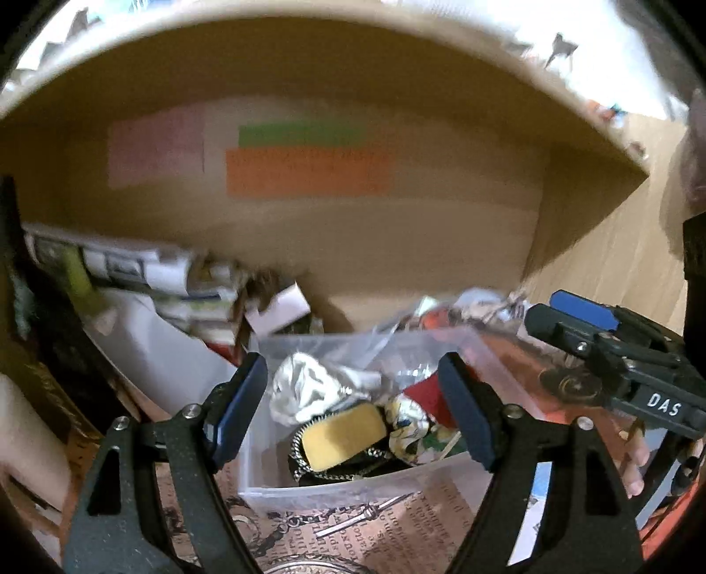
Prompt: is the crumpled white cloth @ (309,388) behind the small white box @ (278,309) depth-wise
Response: No.

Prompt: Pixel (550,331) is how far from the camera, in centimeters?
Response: ~11.9 centimeters.

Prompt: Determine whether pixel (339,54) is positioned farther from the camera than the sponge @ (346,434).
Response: No.

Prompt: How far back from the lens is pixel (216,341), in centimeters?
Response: ~25.9 centimeters.

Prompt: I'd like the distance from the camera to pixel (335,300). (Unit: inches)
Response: ~16.0 inches.

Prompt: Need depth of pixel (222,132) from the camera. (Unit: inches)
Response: ~10.1 inches.

